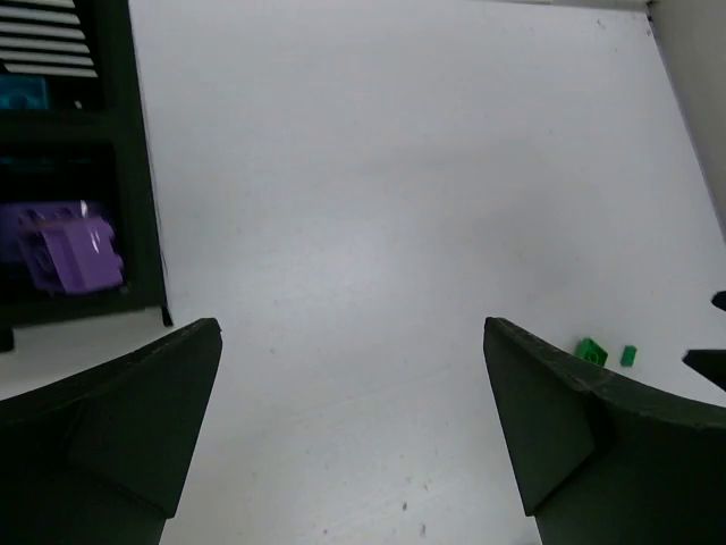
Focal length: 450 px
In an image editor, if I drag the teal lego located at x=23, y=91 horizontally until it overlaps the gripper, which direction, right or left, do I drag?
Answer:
right
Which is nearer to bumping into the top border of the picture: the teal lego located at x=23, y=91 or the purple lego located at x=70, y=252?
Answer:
the teal lego
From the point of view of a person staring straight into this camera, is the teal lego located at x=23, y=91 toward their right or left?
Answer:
right
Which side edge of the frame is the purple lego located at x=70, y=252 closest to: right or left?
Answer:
left
